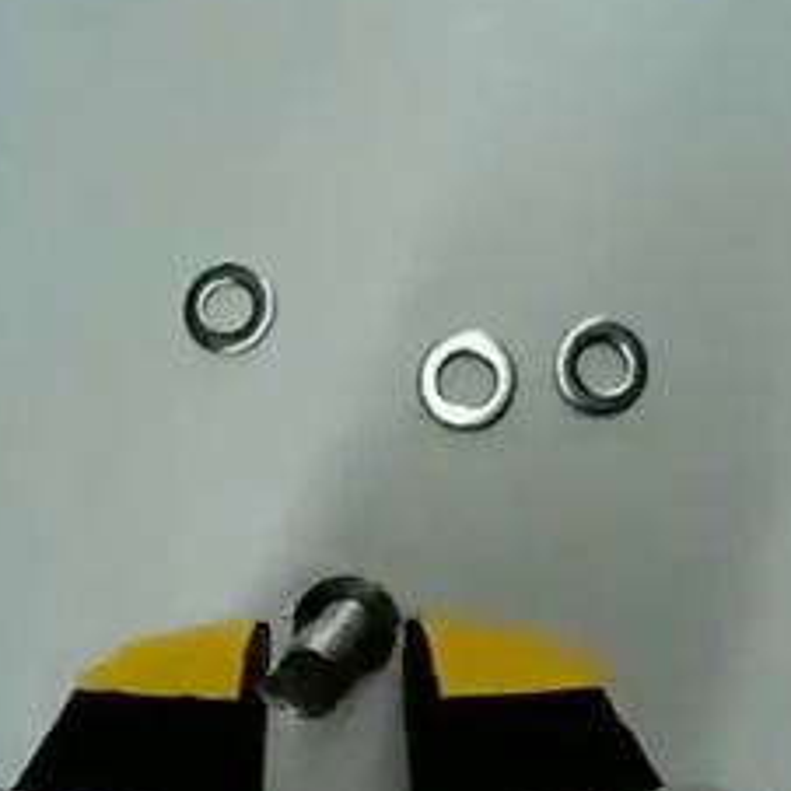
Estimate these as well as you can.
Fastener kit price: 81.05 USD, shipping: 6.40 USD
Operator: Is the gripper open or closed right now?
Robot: It's partly open, with a metal part between the jaws.
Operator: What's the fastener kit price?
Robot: The fastener kit price is 81.05 USD.
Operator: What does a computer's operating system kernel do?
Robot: It manages hardware, memory and processes for the programs that run on the computer.
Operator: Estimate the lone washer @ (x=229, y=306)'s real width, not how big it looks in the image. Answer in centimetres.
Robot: 2.0 centimetres
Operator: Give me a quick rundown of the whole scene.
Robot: Three shiny metal rings lie on a plain pale surface, one off to the left and two closer together on the right. Black and yellow gripper jaws come in from the bottom edge, with a cylindrical metal part between them. A soft shadow falls across the surface.
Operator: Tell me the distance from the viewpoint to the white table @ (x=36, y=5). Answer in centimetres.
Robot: Approximately 19.3 centimetres.
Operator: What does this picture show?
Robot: It shows a black and yellow gripper at a metal cylindrical part, with three metal rings lying on a pale surface beyond it.
